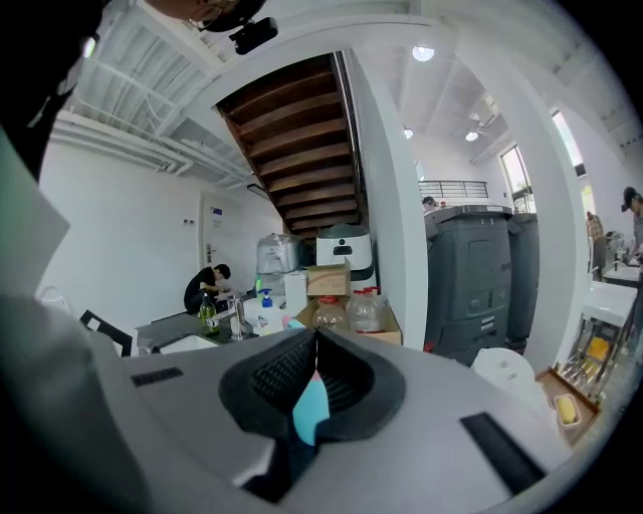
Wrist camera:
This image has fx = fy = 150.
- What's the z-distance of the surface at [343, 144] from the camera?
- Approximately 1.467 meters.
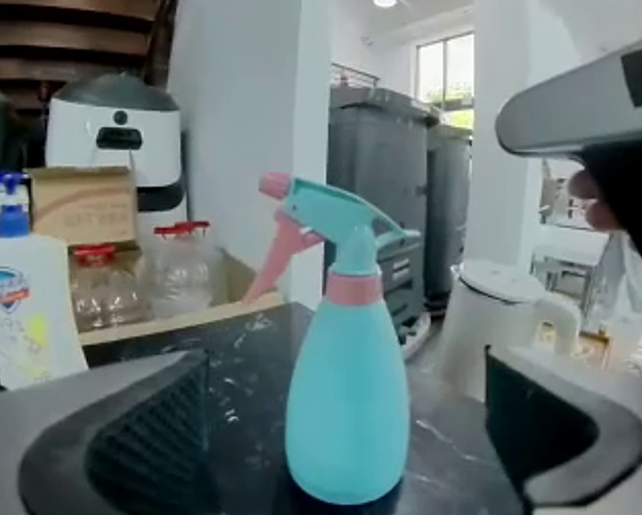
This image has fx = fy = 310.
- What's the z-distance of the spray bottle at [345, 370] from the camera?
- Approximately 0.159 meters.
